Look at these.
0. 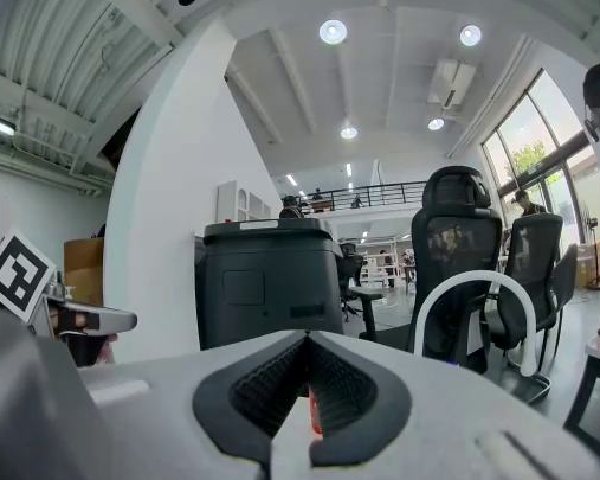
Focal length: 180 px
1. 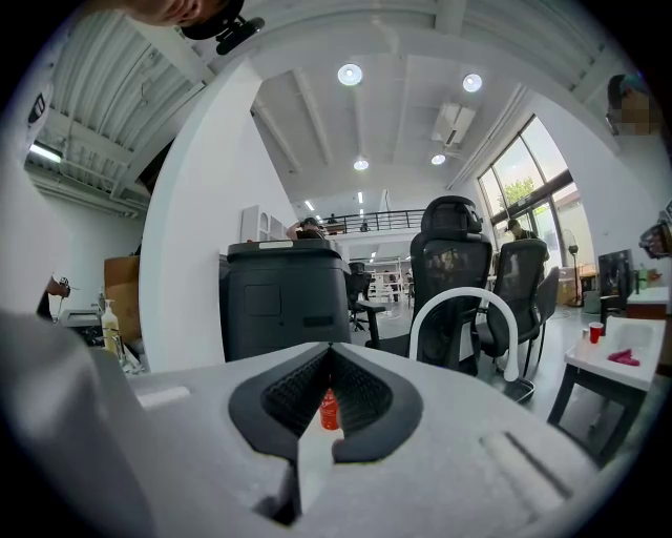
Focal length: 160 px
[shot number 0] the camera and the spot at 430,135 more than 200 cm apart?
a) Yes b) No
a) Yes
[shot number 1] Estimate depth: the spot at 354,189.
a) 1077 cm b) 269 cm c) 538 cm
c) 538 cm
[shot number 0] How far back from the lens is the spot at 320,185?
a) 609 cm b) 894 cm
a) 609 cm
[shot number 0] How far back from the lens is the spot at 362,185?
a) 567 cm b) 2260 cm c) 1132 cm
a) 567 cm
